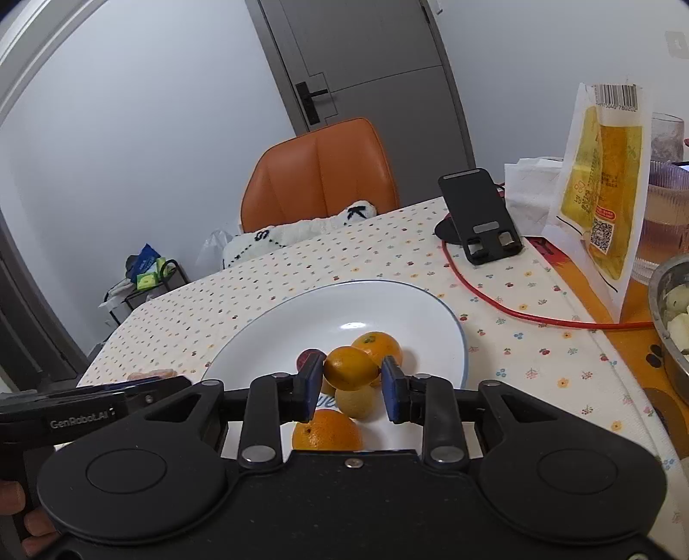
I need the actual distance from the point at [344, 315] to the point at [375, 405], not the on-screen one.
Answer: 9.7 centimetres.
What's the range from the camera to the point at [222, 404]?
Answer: 8.4 centimetres.
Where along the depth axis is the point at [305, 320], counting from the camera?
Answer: 28.9 centimetres.
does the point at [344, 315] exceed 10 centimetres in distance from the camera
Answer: Yes.
